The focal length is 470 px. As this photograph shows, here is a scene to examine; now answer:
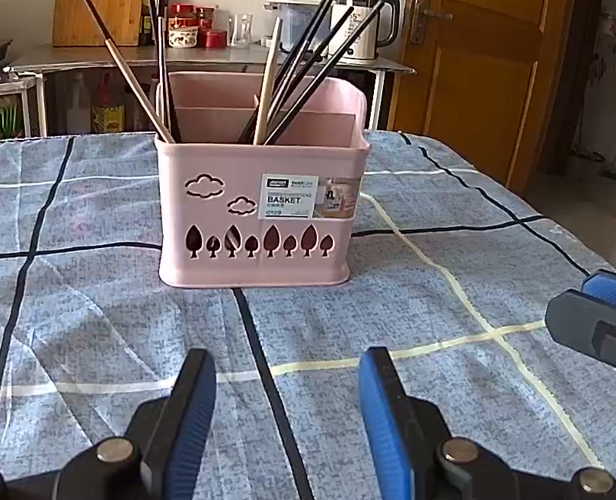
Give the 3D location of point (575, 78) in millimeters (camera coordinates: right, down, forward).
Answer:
(1936, -1215, 2809)

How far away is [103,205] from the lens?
41.4 cm

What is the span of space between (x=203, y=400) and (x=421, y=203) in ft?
1.419

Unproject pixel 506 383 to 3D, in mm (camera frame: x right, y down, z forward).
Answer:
(130, 87, 279)

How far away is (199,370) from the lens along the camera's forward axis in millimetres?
107

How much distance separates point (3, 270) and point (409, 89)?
1.466m

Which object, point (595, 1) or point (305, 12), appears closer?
point (305, 12)

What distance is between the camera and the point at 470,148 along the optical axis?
1.749 meters

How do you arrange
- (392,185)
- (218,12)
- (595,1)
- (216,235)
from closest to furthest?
(216,235)
(392,185)
(218,12)
(595,1)

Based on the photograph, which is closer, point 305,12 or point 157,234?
point 157,234

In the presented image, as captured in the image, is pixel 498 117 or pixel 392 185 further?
pixel 498 117

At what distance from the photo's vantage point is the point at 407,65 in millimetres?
1475

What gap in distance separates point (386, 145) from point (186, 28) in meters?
1.069

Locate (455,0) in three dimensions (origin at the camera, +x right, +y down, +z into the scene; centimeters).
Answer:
(52.0, -85.5, 139.8)

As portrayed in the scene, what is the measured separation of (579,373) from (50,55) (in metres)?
1.423

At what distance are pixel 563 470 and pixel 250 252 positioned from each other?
0.257 m

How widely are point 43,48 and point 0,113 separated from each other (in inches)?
13.04

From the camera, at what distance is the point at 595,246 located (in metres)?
2.157

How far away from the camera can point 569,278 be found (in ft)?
1.305

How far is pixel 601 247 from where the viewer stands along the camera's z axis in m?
2.152

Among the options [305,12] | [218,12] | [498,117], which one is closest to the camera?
[305,12]

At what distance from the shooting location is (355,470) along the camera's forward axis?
8.56 inches

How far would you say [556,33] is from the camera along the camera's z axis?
1597mm
